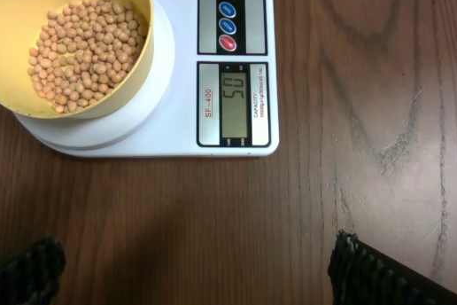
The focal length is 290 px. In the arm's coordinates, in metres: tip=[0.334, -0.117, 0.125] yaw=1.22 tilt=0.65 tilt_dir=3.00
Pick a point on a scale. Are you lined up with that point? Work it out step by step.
Scale: pixel (170, 103)
Spot straight below the gripper: (222, 226)
Error right in the image ≈ -0.038 m
Error up in the image ≈ 0.092 m
Image right, in the arm's axes = (cos(yaw), sin(yaw)) = (cos(1.22), sin(1.22)) = (0.344, 0.939)
Image up, in the arm's axes = (-sin(yaw), cos(yaw)) = (-0.939, 0.344)
Move = error right × image right + error up × image up = -0.038 × (0.344, 0.939) + 0.092 × (-0.939, 0.344) = (-0.099, -0.004) m
Goal = tip + move = (0.334, -0.117) + (-0.099, -0.004) = (0.235, -0.121) m
Distance to move = √((-0.099)² + (-0.004)²) = 0.099 m
Lined up (within 0.02 m)? 0.099 ≥ 0.02, so no
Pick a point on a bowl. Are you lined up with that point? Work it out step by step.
Bowl: pixel (2, 45)
Spot straight below the gripper: (222, 226)
Error right in the image ≈ -0.144 m
Error up in the image ≈ 0.121 m
Image right, in the arm's axes = (cos(yaw), sin(yaw)) = (cos(1.22), sin(1.22)) = (0.344, 0.939)
Image up, in the arm's axes = (-sin(yaw), cos(yaw)) = (-0.939, 0.344)
Move = error right × image right + error up × image up = -0.144 × (0.344, 0.939) + 0.121 × (-0.939, 0.344) = (-0.163, -0.094) m
Goal = tip + move = (0.334, -0.117) + (-0.163, -0.094) = (0.171, -0.211) m
Distance to move = √((-0.163)² + (-0.094)²) = 0.188 m
Lined up (within 0.02 m)? 0.188 ≥ 0.02, so no
